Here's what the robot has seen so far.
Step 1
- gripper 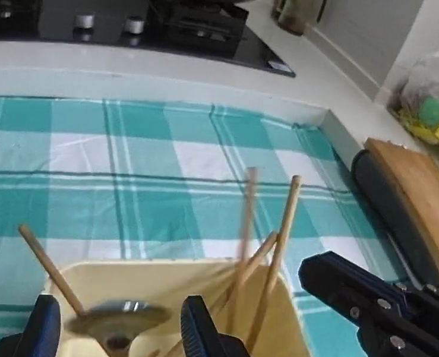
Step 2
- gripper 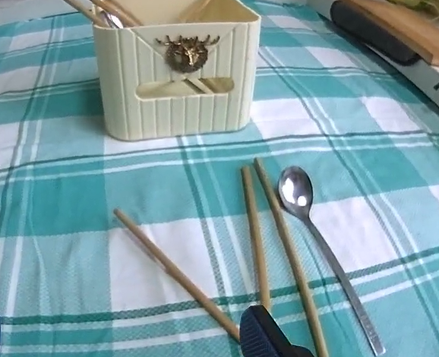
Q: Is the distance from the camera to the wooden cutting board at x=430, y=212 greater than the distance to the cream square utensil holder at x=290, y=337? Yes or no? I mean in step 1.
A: yes
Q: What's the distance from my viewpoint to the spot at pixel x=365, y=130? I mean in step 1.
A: 682 mm or so.
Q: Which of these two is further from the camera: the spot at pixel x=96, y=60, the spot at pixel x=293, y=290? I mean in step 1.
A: That would be the spot at pixel x=96, y=60.
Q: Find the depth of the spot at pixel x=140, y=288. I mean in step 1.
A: The depth is 221 mm.
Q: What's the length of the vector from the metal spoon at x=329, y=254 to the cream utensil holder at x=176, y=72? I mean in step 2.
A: I get 208 mm.
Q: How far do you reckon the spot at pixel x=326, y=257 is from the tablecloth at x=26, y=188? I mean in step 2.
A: Best guess: 272 mm.
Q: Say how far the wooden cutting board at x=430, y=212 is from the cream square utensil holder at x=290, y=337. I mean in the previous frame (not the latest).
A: 415 mm
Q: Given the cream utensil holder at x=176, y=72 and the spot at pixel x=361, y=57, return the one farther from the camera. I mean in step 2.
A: The spot at pixel x=361, y=57 is more distant.
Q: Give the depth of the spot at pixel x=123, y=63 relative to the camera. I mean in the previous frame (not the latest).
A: Around 532 mm.
